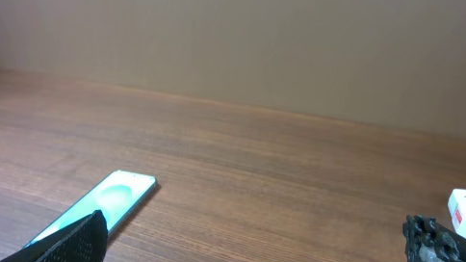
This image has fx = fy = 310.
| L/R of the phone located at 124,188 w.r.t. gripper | left |
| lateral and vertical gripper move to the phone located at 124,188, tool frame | left: 170 millimetres, down: 176 millimetres |
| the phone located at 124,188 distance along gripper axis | 247 millimetres |
